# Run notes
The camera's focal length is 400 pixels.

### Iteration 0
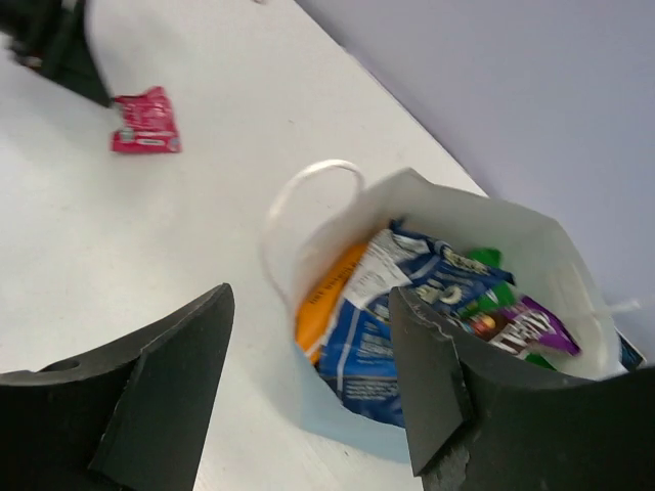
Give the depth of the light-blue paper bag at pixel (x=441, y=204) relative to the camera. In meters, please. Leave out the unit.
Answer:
0.321
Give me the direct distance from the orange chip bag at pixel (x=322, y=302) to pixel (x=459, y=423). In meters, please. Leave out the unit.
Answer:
0.239
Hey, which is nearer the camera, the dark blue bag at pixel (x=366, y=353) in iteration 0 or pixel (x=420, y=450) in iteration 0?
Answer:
pixel (x=420, y=450) in iteration 0

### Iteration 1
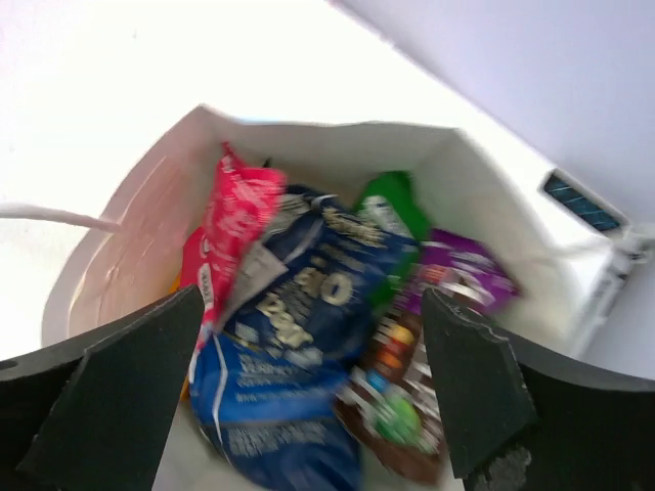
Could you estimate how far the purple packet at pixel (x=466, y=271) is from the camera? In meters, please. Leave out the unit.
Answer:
0.204
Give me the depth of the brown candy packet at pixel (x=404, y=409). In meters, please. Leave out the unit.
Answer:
0.186
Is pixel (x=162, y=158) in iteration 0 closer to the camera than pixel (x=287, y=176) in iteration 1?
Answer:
no
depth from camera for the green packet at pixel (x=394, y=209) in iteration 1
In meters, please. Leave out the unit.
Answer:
0.237
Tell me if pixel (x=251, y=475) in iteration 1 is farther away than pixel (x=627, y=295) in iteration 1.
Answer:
no
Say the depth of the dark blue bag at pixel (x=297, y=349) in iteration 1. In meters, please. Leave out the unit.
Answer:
0.192
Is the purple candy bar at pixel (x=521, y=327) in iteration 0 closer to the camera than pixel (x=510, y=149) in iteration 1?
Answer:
yes
